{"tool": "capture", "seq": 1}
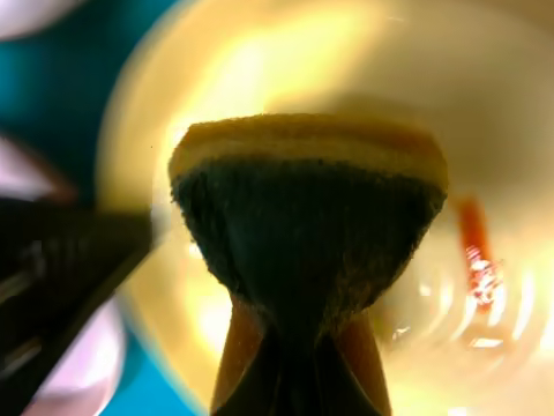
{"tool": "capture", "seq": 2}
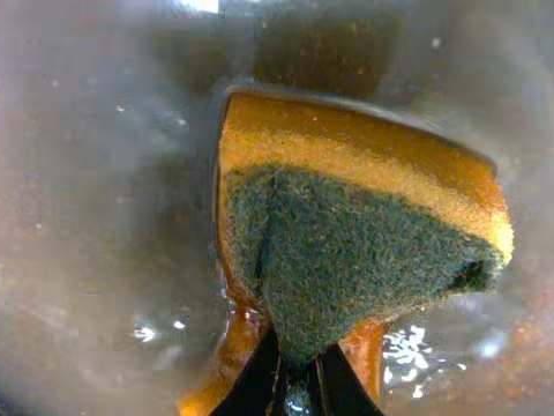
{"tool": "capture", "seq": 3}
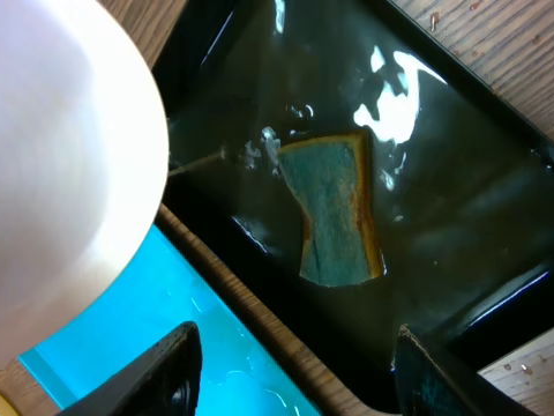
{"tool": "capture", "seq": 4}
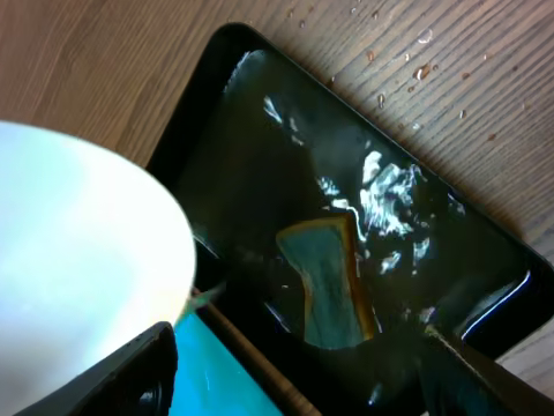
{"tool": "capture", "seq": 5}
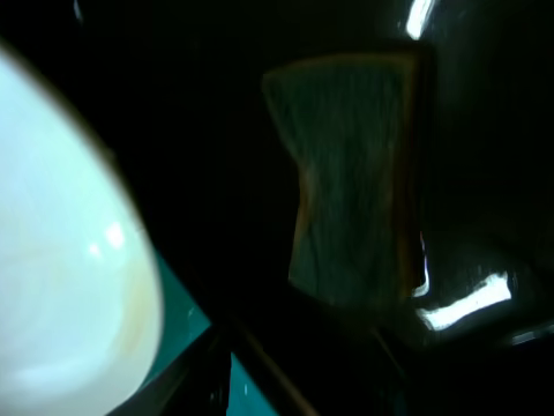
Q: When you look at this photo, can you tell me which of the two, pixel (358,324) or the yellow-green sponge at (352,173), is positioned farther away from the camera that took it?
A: Pixel (358,324)
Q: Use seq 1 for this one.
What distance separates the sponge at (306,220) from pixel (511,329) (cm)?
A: 8.9 centimeters
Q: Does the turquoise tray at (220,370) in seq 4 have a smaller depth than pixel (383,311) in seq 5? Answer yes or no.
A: No
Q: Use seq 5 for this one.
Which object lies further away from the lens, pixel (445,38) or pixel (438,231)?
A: Pixel (438,231)
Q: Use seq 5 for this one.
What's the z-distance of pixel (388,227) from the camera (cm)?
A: 15.2 centimeters
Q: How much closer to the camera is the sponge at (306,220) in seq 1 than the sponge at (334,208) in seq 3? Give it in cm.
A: 14.3 centimeters
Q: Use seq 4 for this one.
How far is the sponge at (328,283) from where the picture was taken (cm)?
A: 29.1 centimeters
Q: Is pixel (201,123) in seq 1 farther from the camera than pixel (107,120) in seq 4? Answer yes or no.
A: No
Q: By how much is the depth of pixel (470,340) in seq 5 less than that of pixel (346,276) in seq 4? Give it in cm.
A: 12.5 centimeters
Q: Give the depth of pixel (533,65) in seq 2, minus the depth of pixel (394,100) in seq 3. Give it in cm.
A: -14.1 centimeters
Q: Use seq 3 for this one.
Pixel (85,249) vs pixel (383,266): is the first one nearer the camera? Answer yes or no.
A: Yes
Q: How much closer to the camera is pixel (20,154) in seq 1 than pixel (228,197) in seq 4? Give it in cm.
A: 15.2 centimeters
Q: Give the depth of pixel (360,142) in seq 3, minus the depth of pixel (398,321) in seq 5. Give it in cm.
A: 5.2 centimeters
